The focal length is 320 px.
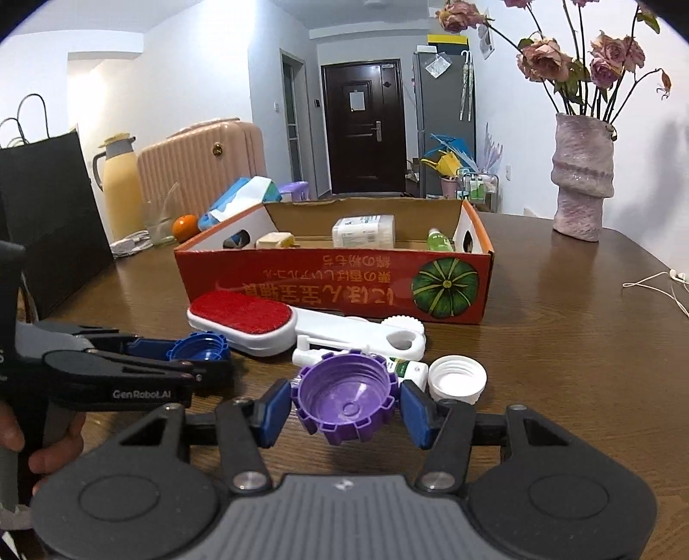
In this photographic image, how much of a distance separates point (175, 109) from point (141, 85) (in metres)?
0.693

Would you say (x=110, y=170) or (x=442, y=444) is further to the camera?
(x=110, y=170)

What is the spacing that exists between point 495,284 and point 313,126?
448.0cm

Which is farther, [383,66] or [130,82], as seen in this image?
[383,66]

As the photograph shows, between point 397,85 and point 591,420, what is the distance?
497.7 cm

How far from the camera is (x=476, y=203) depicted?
1.890 meters

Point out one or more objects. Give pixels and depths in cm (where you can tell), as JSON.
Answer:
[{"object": "purple ridged cap", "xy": [345, 394], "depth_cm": 14.7}, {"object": "white cap", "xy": [457, 379], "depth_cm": 20.2}, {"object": "thermos", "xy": [119, 181], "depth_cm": 63.8}, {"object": "black bag", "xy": [48, 216]}]

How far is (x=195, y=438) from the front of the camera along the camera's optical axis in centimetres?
8.5

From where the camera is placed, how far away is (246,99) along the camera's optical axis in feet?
7.572

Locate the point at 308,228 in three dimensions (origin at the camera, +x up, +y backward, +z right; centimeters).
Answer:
(13.5, -50.5, -6.1)

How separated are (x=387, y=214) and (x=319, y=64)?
492.9cm

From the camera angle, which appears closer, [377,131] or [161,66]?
[161,66]

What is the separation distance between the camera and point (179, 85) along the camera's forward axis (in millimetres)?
2275

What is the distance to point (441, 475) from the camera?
0.192 ft

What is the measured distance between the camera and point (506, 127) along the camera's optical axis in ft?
5.044

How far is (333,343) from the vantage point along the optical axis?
0.768 ft

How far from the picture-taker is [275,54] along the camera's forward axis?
2.581 meters

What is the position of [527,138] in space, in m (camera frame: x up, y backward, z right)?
(0.848, -1.215, 0.891)
